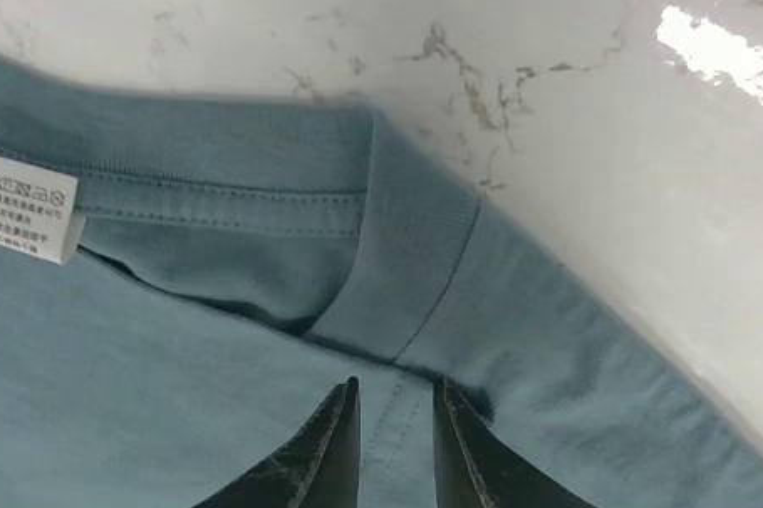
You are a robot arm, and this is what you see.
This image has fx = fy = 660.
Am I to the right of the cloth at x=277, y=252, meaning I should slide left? yes
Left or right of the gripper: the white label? left
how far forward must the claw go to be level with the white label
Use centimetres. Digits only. 3
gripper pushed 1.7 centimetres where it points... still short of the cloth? yes
